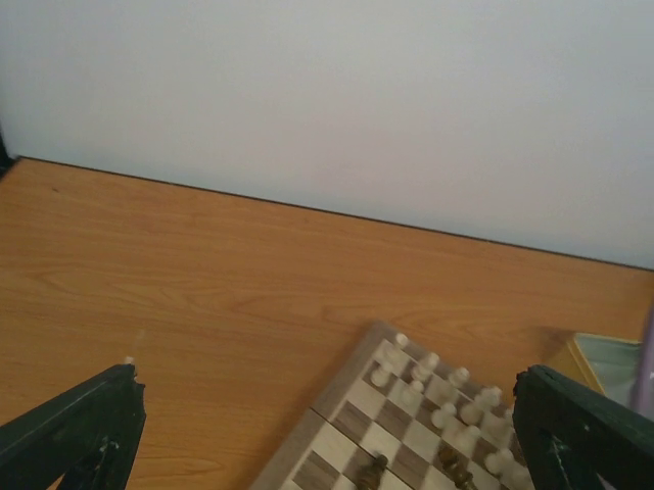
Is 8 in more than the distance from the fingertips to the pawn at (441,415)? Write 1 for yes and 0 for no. 0
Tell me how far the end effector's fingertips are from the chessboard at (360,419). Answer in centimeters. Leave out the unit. 30.3
